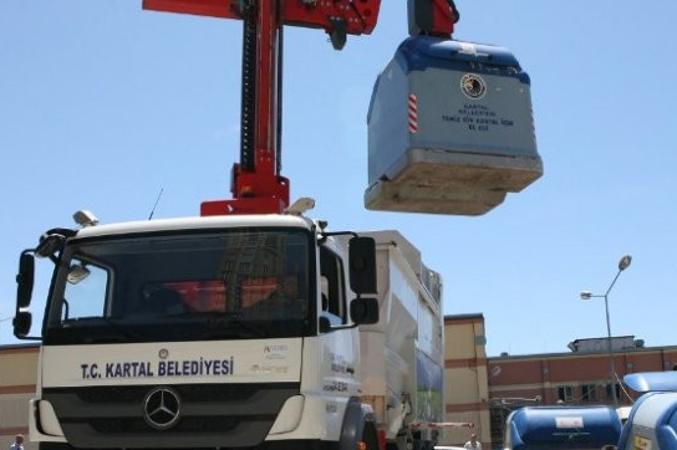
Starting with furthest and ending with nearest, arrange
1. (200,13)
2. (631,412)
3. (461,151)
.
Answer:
(200,13), (461,151), (631,412)

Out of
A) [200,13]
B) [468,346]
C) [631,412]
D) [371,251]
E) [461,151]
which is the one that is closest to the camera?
[631,412]

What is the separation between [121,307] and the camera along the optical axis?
679cm

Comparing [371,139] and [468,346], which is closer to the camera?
[371,139]

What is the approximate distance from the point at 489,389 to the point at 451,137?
47.7 m

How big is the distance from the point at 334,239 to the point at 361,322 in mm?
802

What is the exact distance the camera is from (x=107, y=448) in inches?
251

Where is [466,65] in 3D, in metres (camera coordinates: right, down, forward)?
(1.31, -1.63, 9.22)

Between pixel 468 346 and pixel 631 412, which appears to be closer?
pixel 631 412

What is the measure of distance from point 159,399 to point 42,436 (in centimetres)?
100

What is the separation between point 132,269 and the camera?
6.95 meters

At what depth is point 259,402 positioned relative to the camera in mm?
6198

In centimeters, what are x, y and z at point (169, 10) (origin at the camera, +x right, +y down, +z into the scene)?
(-192, -244, 1047)

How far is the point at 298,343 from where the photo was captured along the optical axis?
6343mm

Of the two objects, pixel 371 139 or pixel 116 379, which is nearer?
pixel 116 379

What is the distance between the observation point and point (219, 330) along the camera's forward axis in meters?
6.40

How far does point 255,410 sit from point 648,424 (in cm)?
265

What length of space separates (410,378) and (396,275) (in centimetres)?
182

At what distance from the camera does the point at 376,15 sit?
34.7 ft

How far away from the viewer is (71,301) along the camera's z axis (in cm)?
691

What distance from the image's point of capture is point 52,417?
6.51 m

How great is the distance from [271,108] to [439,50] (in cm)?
186

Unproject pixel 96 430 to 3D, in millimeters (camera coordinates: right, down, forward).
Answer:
(-1744, 1485, 6399)
